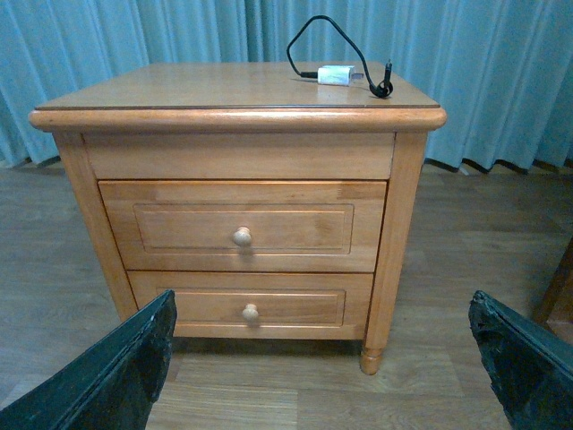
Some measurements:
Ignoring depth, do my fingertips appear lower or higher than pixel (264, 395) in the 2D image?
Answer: In the 2D image, the fingertips appear higher than pixel (264, 395).
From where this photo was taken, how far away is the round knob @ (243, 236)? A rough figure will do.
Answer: 47 cm or so.
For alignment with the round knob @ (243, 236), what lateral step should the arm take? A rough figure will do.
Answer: My estimate is 7 cm left.
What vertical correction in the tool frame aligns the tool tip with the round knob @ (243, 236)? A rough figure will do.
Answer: Go 18 cm down.
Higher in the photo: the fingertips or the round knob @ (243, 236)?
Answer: In the photo, the round knob @ (243, 236) appears higher than the fingertips.
